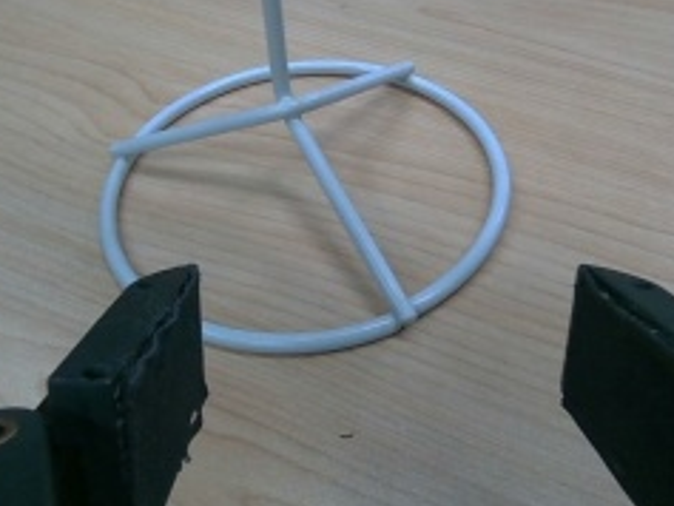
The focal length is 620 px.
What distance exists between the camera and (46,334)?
0.178 meters

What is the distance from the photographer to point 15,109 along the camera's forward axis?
25.2cm

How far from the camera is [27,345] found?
0.176 meters

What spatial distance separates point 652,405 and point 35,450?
0.073 m

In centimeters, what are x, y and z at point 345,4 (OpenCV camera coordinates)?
(0.4, -11.6, 29.0)

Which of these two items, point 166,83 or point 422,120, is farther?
point 166,83

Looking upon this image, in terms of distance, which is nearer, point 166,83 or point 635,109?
point 635,109

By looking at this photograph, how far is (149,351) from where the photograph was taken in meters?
0.076

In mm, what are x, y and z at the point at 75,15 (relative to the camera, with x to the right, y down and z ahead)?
(-127, -115, 301)

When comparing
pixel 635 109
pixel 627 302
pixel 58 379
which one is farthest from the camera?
pixel 635 109

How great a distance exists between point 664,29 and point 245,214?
19.4 cm

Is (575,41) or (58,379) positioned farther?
(575,41)

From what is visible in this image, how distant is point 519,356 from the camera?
0.538 ft

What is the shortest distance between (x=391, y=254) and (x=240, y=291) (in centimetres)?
4.7

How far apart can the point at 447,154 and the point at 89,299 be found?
0.418 ft

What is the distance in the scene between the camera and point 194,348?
96mm

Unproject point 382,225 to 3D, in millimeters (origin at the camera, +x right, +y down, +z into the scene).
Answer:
(14, -9, 197)

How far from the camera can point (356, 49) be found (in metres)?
0.265

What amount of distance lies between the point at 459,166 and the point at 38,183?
15.0cm

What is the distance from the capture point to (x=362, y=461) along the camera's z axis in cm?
14.8

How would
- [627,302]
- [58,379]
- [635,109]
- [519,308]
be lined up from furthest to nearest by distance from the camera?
[635,109]
[519,308]
[627,302]
[58,379]

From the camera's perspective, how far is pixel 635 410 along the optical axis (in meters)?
0.083

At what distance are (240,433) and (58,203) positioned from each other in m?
0.113
